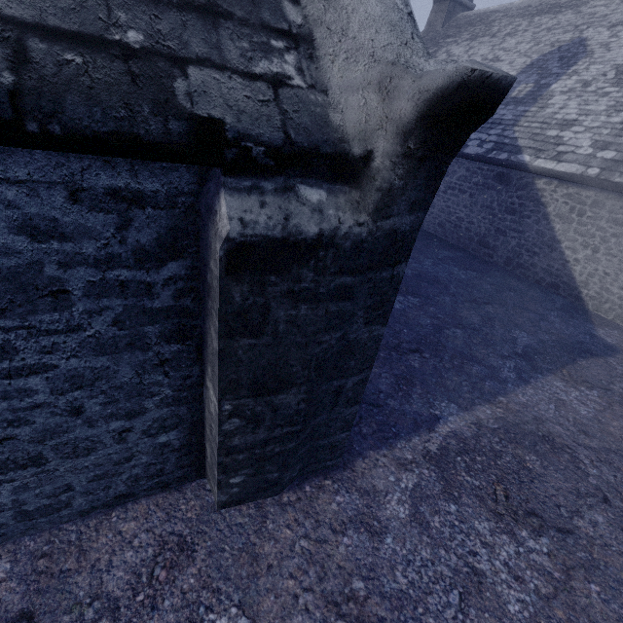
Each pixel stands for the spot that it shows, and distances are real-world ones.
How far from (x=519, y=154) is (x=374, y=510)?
10635 millimetres

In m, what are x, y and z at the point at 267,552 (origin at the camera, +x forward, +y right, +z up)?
(2.51, -0.36, -1.94)

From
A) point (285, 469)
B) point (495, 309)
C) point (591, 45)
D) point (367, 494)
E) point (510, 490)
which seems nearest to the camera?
point (285, 469)

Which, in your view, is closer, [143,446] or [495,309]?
[143,446]

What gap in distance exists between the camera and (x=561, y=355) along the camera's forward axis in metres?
5.87

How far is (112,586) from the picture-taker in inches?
86.3

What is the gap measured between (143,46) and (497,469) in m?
4.60

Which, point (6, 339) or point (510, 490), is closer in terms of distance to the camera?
point (6, 339)

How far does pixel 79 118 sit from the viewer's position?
113 cm

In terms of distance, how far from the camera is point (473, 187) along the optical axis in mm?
10523

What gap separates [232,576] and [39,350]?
209 centimetres

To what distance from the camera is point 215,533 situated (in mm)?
2559

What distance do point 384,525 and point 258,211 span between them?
9.53 feet

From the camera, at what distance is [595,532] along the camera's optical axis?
308 centimetres

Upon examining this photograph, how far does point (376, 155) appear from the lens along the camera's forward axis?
1596 mm

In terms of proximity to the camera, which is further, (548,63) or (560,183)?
(548,63)

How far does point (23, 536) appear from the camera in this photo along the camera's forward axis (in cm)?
234

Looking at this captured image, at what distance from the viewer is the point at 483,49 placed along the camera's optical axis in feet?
44.6

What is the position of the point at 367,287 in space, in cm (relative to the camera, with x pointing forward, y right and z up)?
(197, 35, 15)

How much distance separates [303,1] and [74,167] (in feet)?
5.09

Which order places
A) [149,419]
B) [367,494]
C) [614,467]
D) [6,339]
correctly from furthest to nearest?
[614,467], [367,494], [149,419], [6,339]

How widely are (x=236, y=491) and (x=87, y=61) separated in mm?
2868

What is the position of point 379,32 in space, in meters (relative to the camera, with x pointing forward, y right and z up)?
(1.60, 0.35, 1.44)
